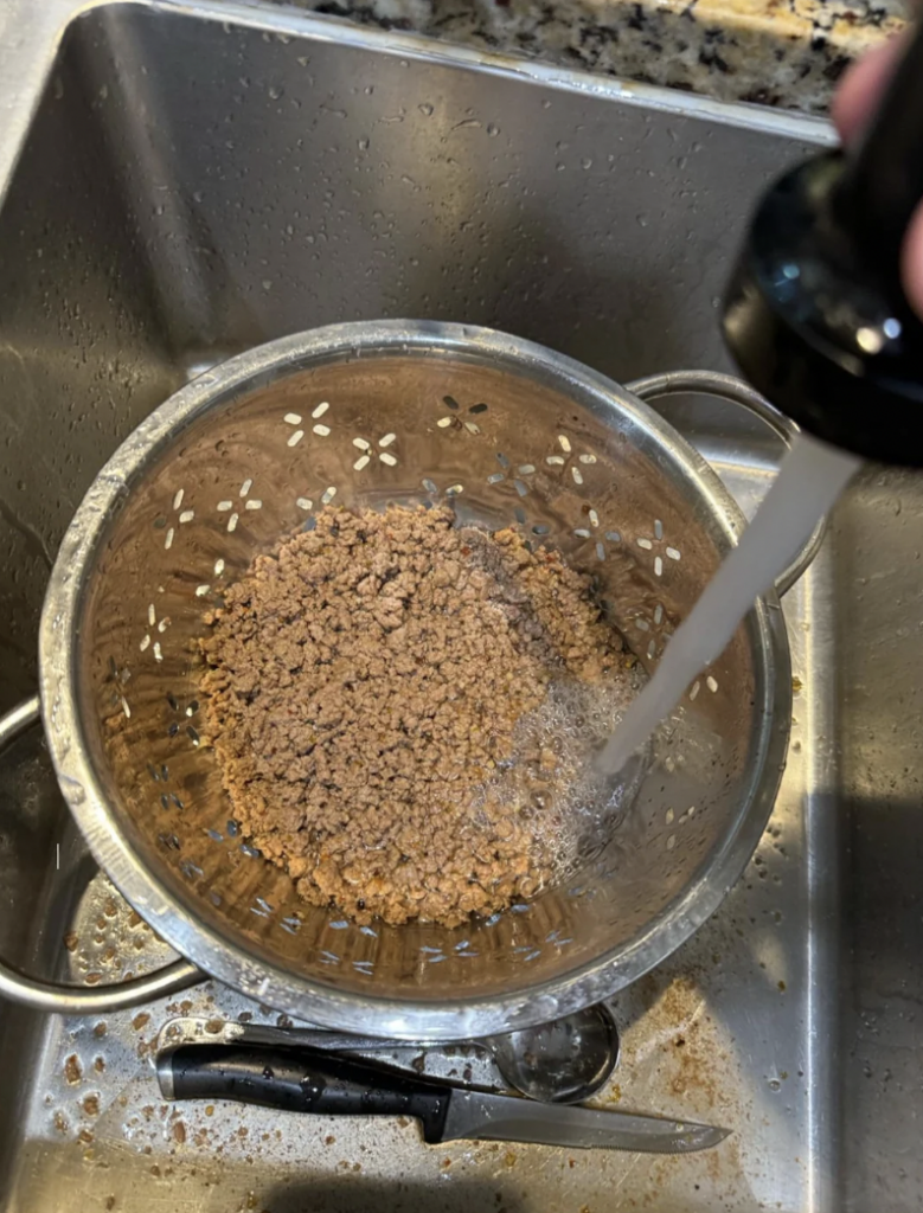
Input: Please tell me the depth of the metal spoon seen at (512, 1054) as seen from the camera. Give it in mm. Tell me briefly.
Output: Depth: 508 millimetres.
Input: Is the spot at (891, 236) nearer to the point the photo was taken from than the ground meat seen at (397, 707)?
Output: Yes.
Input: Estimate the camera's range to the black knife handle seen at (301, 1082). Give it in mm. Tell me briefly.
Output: 473 millimetres or so.
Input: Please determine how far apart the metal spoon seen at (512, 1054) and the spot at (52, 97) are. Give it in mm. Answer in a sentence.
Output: I'd say 425 millimetres.
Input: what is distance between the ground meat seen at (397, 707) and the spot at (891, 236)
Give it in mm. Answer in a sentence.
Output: They're about 297 millimetres apart.
